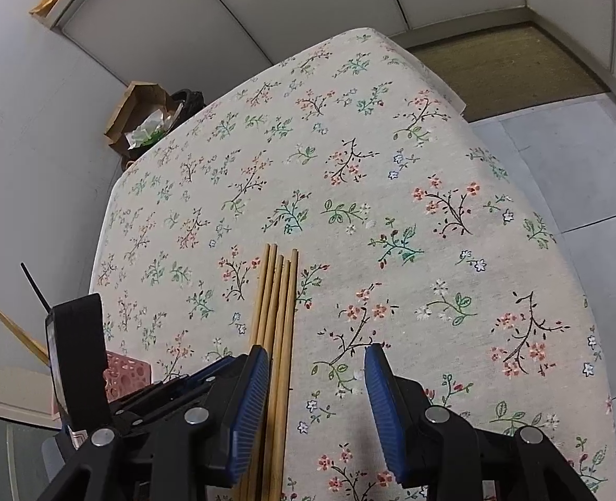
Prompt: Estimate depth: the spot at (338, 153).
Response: 30.8 cm or so.

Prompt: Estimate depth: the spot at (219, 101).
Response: 48.2 cm or so.

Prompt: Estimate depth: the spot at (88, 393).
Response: 12.1 cm or so.

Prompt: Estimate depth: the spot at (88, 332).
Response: 13.1 cm or so.

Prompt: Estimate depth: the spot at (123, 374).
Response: 28.3 cm or so.

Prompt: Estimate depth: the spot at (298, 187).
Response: 31.3 cm or so.

